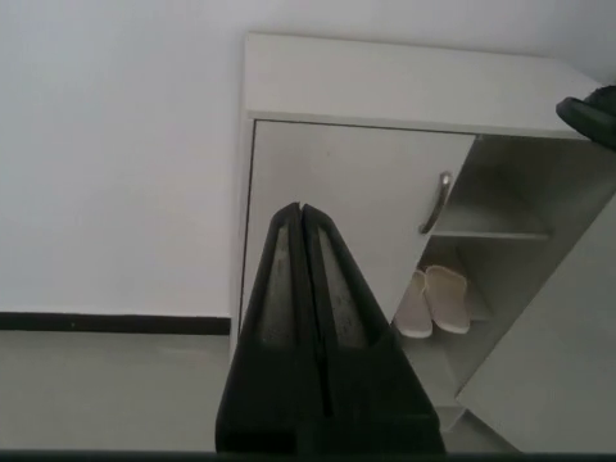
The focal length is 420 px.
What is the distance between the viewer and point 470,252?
0.988 metres

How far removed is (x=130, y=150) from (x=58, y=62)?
0.184 metres

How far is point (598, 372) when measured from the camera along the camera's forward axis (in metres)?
0.743

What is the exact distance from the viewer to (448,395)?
99.8 cm

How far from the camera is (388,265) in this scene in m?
0.624

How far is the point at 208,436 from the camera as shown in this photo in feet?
3.124

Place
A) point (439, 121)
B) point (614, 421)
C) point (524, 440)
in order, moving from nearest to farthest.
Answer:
point (439, 121) → point (614, 421) → point (524, 440)

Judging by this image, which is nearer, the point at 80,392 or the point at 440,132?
the point at 440,132

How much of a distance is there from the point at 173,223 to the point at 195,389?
436mm

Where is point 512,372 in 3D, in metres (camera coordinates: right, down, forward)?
(0.395, 0.276, 0.852)

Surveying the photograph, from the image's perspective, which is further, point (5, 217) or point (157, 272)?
point (157, 272)

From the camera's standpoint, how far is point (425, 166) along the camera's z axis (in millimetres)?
515

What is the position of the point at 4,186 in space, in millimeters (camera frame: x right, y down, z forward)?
(-600, -88, 773)

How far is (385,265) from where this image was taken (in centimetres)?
62.3

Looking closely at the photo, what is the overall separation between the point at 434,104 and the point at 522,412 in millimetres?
691

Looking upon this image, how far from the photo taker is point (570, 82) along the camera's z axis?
67.0 cm

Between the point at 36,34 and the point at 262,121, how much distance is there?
0.468 m
